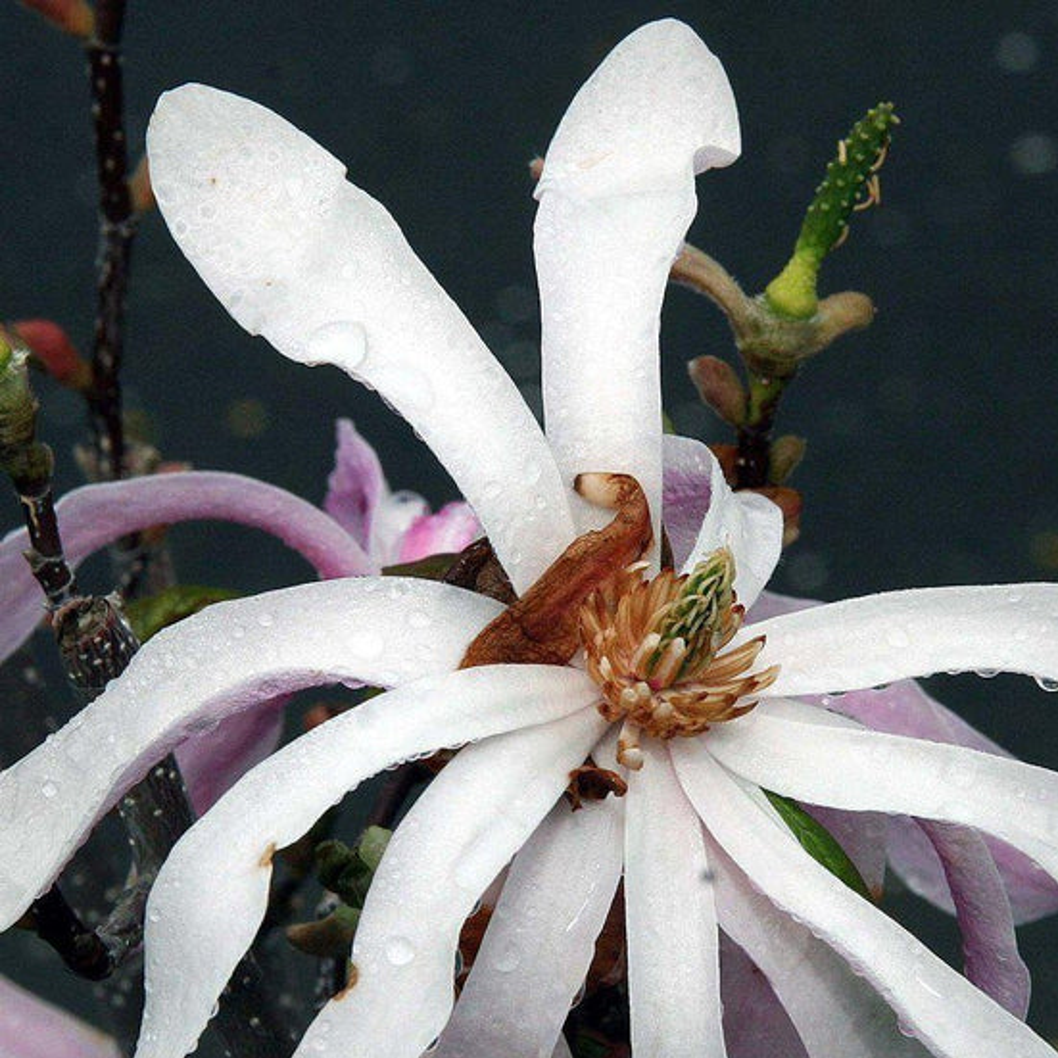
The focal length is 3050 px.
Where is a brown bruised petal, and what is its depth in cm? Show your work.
Pixel: (569, 580)
Opposite edges: (484, 665), (642, 490)
Apparent size = √((642 − 484)² + (665 − 490)²) = 236 px
True size ≈ 1.8 cm
Distance = focal length × true size / apparent size = 3050 × 1.8 / 236 = 23.3 cm
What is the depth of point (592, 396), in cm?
24.6
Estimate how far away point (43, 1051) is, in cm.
30.6
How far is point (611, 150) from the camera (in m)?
0.251
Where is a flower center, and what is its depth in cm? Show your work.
Pixel: (669, 651)
Opposite edges: (638, 767), (713, 552)
Apparent size = √((713 − 638)² + (767 − 552)²) = 228 px
True size ≈ 1.8 cm
Distance = focal length × true size / apparent size = 3050 × 1.8 / 228 = 24.1 cm
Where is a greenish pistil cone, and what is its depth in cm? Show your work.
Pixel: (834, 212)
Opposite edges: (780, 315), (889, 102)
Apparent size = √((889 − 780)² + (315 − 102)²) = 239 px
True size ≈ 2.0 cm
Distance = focal length × true size / apparent size = 3050 × 2.0 / 239 = 25.5 cm
